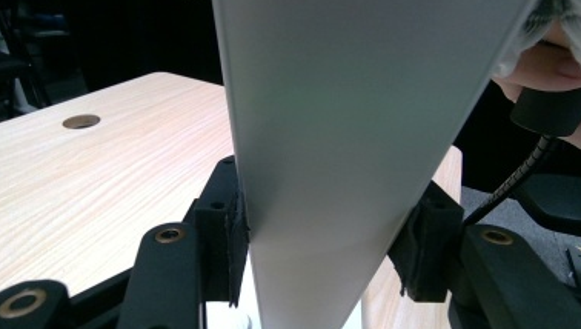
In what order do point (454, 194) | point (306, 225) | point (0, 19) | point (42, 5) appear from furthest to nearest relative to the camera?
point (42, 5) > point (0, 19) > point (454, 194) > point (306, 225)

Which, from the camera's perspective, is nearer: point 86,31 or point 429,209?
point 429,209

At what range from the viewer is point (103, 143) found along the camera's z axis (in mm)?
438

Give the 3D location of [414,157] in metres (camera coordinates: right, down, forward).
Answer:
(0.024, -0.001, 0.066)

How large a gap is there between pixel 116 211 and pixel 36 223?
6.8 centimetres

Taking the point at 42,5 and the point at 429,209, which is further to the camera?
the point at 42,5

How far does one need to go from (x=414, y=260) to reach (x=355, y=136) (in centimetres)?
3.9

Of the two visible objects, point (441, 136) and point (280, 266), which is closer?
point (441, 136)

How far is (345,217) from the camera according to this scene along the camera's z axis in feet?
0.27

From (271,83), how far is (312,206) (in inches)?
1.36

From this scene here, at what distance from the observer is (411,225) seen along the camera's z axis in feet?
0.28

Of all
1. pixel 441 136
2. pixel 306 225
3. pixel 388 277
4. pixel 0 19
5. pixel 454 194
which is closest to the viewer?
pixel 441 136

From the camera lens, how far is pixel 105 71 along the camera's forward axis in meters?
1.43

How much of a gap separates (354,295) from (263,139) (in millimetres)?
81

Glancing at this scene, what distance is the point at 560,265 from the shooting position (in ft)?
4.25

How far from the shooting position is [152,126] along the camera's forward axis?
488 millimetres

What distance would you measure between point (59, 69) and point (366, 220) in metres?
2.69

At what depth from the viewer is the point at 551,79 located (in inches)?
4.83

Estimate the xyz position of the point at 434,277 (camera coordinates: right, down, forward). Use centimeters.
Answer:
(3.5, 2.8, 8.2)

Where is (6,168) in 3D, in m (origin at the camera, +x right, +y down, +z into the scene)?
(-0.323, 0.004, 0.373)

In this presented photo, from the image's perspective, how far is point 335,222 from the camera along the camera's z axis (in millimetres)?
84

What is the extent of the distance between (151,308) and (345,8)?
0.175ft

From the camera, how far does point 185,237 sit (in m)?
0.07
